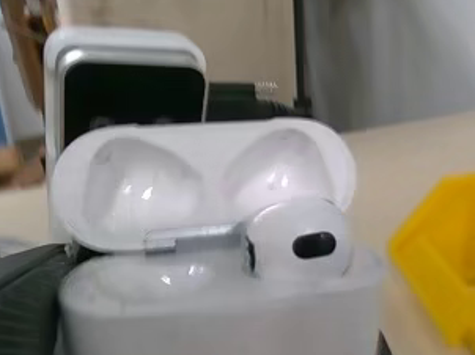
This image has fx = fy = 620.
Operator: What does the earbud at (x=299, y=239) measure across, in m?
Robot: 0.016
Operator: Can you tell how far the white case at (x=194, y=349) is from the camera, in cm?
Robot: 9.0
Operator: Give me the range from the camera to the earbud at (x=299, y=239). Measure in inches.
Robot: 3.8
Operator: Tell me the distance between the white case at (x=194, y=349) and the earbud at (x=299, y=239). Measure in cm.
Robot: 2.3
